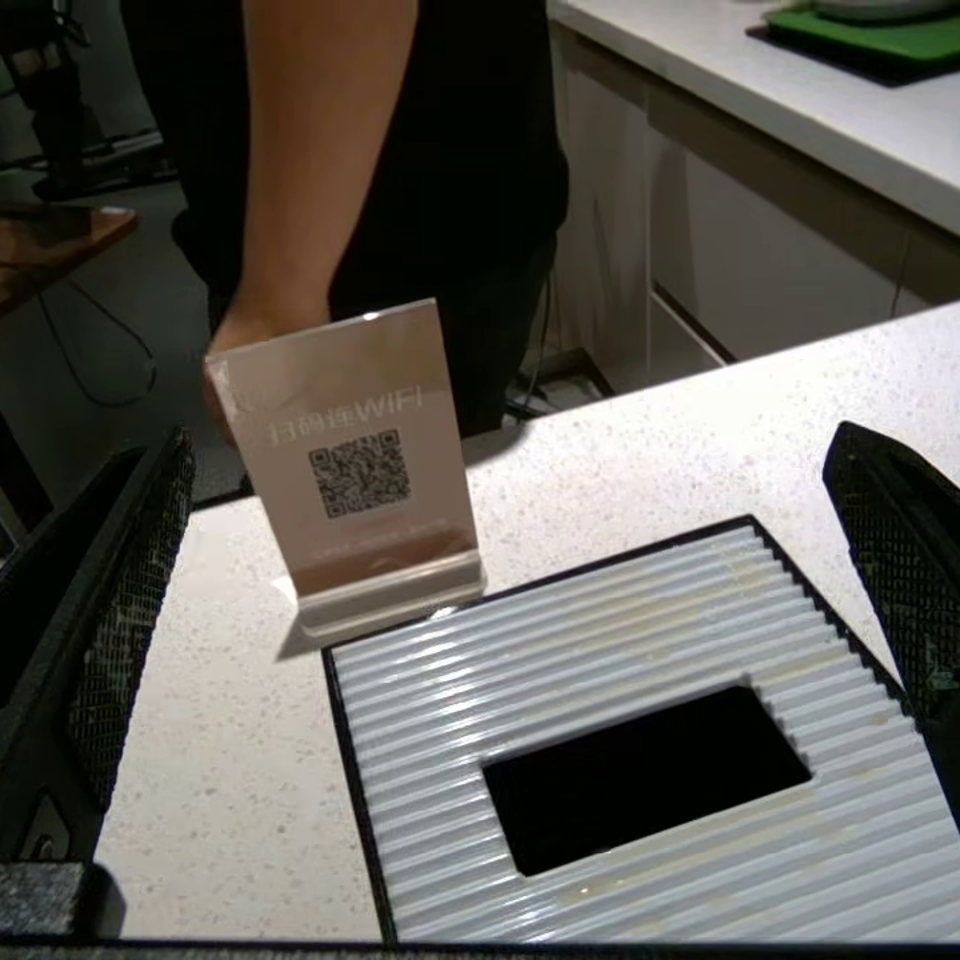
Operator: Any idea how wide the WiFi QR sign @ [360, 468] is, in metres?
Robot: It's about 0.043 metres across.
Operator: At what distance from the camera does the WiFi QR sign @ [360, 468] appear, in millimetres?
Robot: Close to 423 millimetres.
